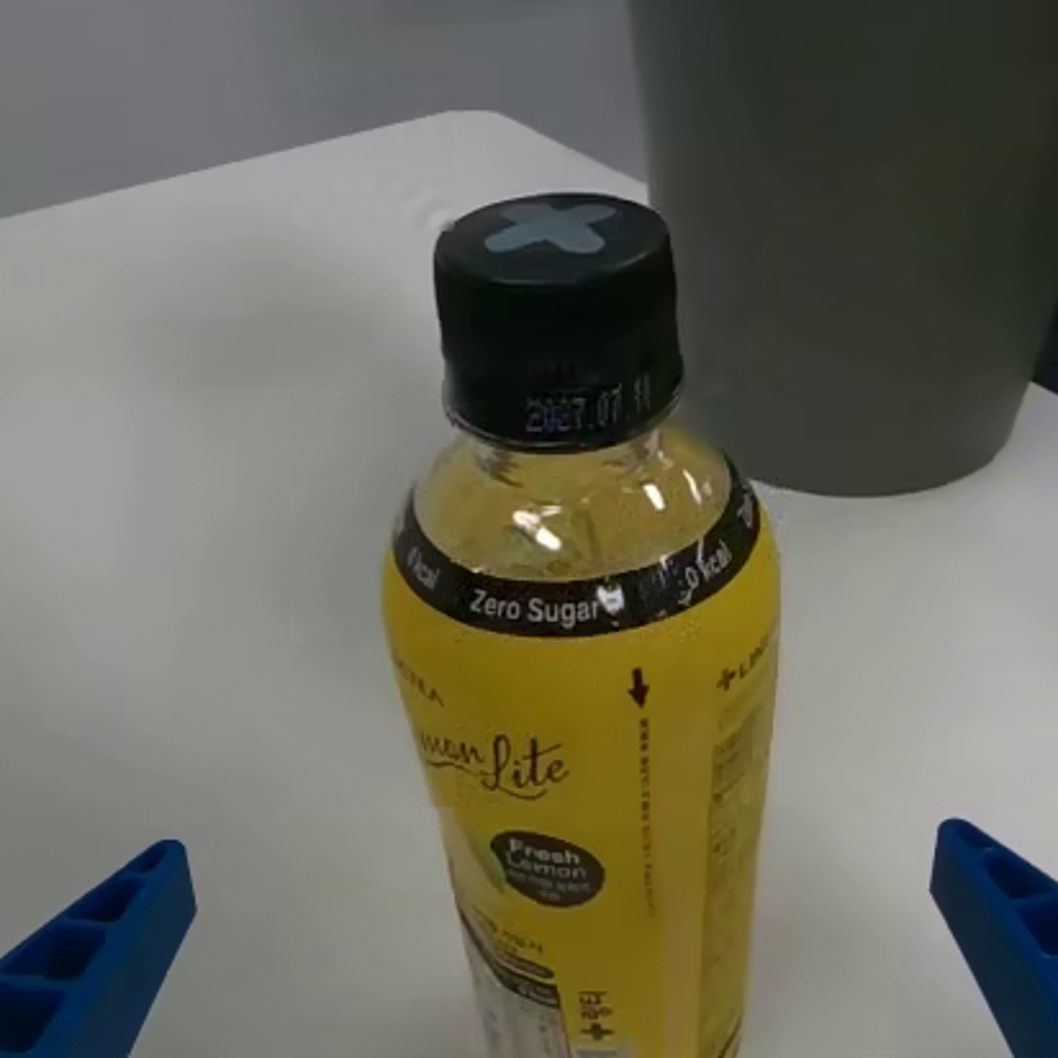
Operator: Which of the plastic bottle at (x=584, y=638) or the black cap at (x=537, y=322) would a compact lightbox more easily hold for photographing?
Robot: the black cap
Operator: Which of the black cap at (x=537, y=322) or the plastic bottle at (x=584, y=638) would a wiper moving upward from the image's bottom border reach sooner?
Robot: the plastic bottle
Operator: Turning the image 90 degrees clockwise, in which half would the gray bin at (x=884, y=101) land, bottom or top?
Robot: bottom
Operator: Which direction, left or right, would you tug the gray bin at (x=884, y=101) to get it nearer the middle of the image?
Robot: left
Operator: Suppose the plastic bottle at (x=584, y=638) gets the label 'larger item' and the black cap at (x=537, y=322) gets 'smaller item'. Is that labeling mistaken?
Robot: no
